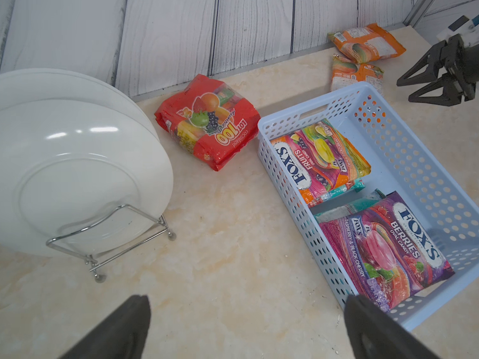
Is the gripper going to be short of the pale blue basket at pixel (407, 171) even after moving 30 inches in the direction it points? Yes or no?
no
Is the gripper going to be short of the red candy bag at pixel (211, 119) even after moving 6.7 inches in the direction it points? Yes or no?
yes
Would you say the pale blue basket is left or right of the gripper?
right
I need to center on the red candy bag at pixel (211, 119). Shift left or right?
left
